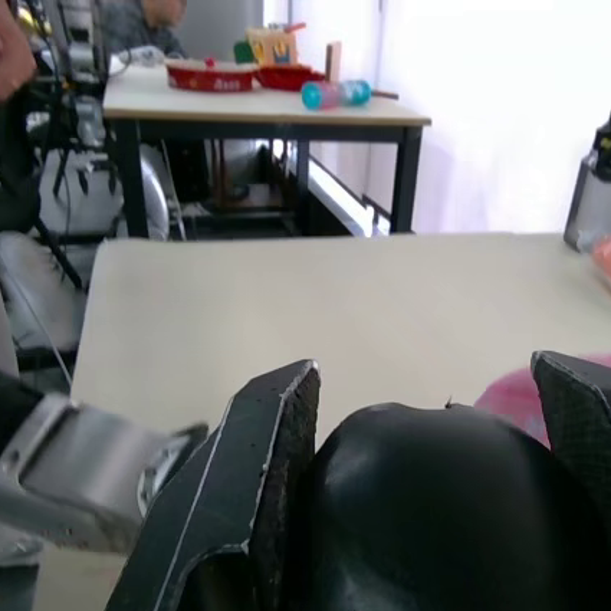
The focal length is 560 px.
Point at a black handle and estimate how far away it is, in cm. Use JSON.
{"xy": [420, 554], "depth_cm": 6.2}
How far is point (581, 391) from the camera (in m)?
0.077
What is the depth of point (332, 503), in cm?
6.9
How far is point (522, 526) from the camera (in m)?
0.065
